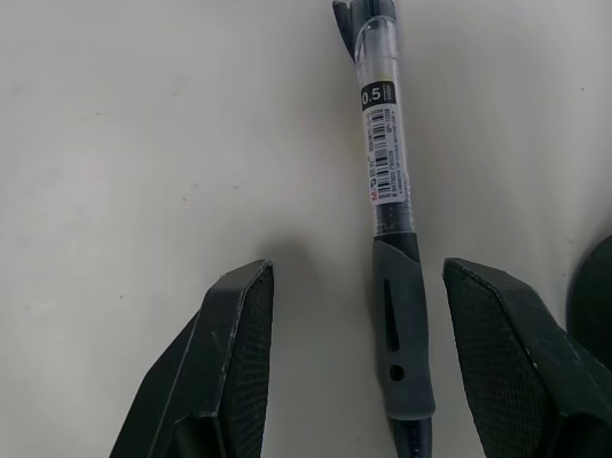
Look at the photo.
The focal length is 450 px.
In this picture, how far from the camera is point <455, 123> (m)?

0.120 metres

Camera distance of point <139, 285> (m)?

0.104 metres

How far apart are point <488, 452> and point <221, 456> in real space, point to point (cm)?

5.1 centimetres

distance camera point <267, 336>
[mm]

102 millimetres

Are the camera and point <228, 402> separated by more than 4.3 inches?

no

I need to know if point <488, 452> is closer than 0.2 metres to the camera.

yes

